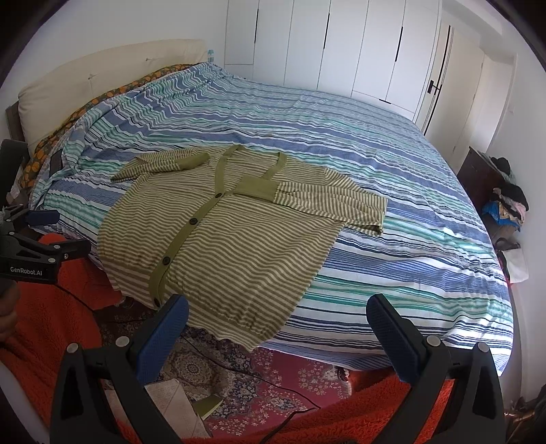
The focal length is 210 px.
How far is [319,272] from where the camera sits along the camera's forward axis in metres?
0.294

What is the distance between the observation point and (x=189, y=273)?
0.931 feet

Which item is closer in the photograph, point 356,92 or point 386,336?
point 386,336

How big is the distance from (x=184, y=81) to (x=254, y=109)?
1.784ft

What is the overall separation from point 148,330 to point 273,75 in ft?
8.101

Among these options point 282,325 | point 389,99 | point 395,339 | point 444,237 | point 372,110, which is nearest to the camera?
point 395,339

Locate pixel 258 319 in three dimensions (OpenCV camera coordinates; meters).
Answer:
(-0.019, 0.109, 0.255)

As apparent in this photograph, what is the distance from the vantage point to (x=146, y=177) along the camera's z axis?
17.55 inches

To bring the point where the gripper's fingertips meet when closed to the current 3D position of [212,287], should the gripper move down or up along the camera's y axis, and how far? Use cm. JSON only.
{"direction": "down", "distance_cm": 3.5}

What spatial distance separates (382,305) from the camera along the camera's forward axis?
96 millimetres

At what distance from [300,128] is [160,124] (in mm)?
573

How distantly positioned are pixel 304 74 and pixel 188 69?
1325mm

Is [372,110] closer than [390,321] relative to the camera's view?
No

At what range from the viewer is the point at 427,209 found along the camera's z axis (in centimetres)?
44.2

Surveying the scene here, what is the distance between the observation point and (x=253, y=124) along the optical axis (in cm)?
71.0

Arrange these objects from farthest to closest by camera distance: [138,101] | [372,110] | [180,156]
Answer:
[372,110], [138,101], [180,156]

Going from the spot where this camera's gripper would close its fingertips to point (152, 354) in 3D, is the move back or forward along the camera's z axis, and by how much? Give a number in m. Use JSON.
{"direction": "back", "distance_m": 0.064}

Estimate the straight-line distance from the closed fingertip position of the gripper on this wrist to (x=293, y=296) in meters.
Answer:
0.141

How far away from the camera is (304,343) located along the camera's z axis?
25.8cm

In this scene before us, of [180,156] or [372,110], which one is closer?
[180,156]

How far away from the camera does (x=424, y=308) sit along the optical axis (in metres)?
0.258

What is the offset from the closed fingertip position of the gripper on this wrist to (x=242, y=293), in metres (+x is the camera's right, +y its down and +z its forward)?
(-0.042, 0.040, 0.135)

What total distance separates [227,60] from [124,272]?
251.7 cm

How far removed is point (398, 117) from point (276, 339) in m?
1.639

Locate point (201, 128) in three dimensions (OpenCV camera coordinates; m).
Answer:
(-0.268, -0.390, 0.672)

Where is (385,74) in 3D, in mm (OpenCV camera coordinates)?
(1133, -1631, 1458)

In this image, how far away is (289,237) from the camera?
13.08 inches
